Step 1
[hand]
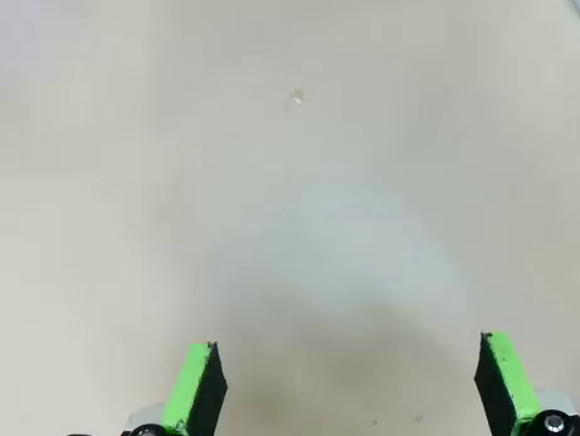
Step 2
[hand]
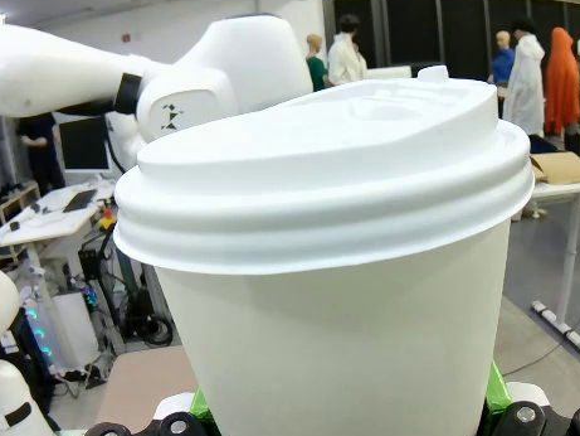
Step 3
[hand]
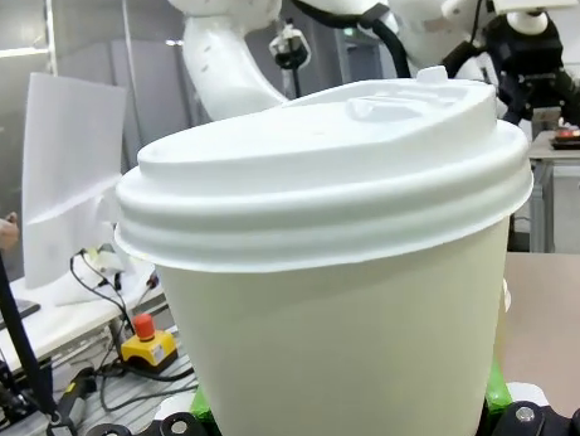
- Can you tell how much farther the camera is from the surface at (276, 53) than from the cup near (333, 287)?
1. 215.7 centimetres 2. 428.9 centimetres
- 1
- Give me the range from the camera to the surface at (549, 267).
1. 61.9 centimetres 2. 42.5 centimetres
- 1
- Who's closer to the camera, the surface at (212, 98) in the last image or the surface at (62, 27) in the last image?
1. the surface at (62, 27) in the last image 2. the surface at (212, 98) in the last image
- 2
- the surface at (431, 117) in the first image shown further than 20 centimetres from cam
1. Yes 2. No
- 1
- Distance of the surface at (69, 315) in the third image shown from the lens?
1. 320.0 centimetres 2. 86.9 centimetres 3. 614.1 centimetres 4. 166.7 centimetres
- 2
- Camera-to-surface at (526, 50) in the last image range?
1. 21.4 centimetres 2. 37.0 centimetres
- 2
